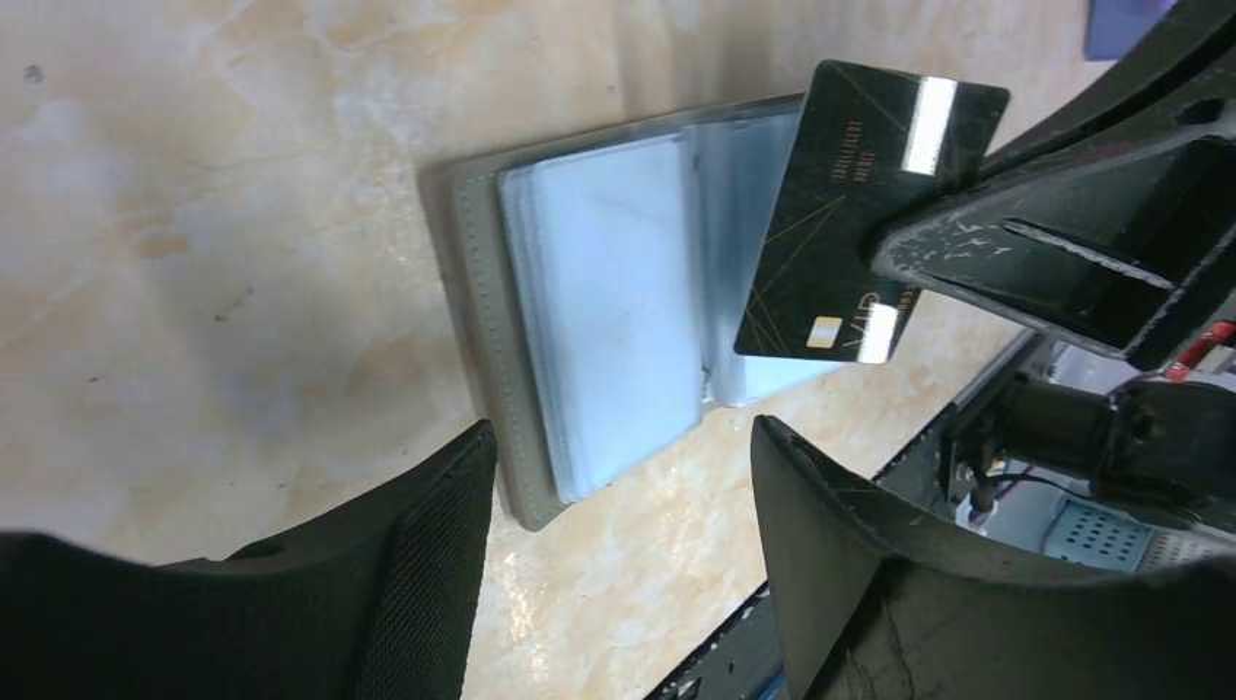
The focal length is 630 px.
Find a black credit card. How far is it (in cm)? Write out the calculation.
Position in the image: (894, 127)
Opposite edges: (832, 358), (913, 75)
Apparent size = √((913 − 832)² + (358 − 75)²) = 294 px
Actual size ≈ 8.1 cm
Distance = focal length × actual size ÷ apparent size = 630 × 8.1 ÷ 294 = 17.4 cm
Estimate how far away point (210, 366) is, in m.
0.12
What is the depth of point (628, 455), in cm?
19.2
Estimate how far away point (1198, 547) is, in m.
0.68
